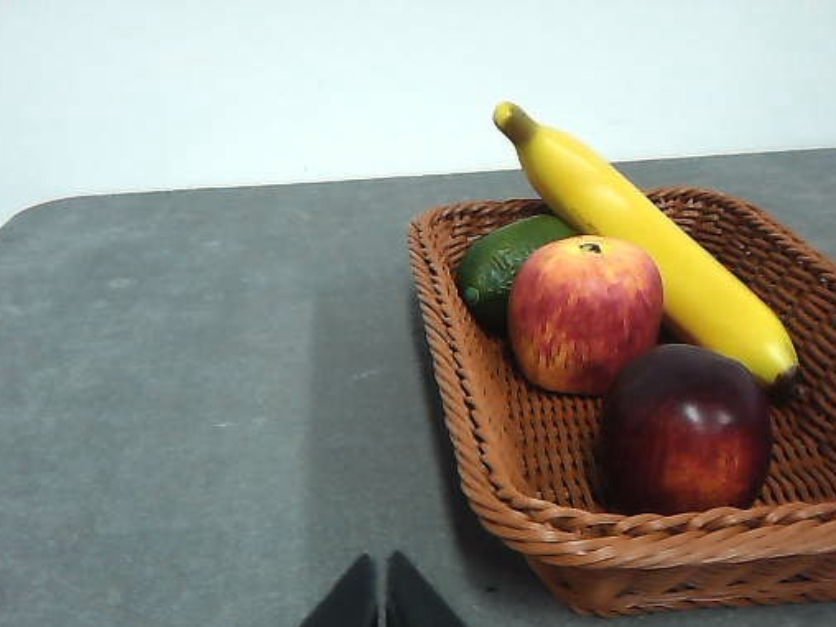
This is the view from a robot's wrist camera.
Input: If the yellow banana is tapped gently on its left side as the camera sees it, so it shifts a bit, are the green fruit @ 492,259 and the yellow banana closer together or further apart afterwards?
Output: further apart
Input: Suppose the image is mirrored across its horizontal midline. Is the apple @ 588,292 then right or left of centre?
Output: right
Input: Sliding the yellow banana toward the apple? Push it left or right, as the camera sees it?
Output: left
